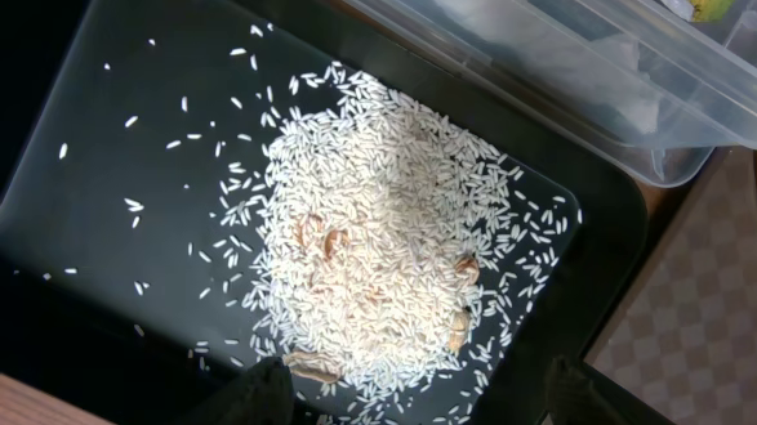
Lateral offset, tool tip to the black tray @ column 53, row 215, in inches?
Left: 6.7 in.
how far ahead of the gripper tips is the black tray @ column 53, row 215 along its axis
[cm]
10.7 cm.
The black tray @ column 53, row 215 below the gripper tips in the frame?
No.
